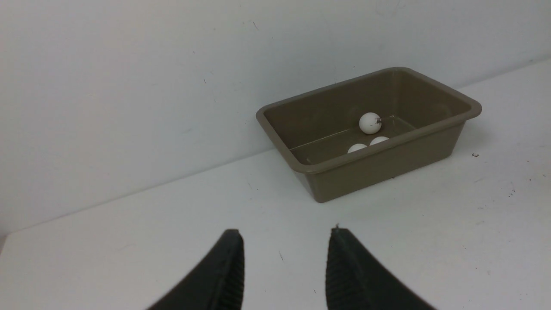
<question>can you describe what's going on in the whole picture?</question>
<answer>an open olive-brown bin sits on a pale surface close to a plain light wall, with a few white round objects inside it. two dark gripper fingers poke in from the bottom edge. the rest of the surface is mostly empty.</answer>
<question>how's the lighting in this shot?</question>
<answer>a bit dim, but even</answer>
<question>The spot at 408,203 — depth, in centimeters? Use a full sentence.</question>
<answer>Relative to the camera, the spot at 408,203 sits at a depth of 56.0cm.</answer>
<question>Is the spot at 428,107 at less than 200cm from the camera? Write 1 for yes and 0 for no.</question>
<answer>1</answer>
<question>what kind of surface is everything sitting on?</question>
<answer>it's a plain, pale, flat surface with a few small specks on it.</answer>
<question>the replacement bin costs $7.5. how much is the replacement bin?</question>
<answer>the replacement bin costs $7.5.</answer>
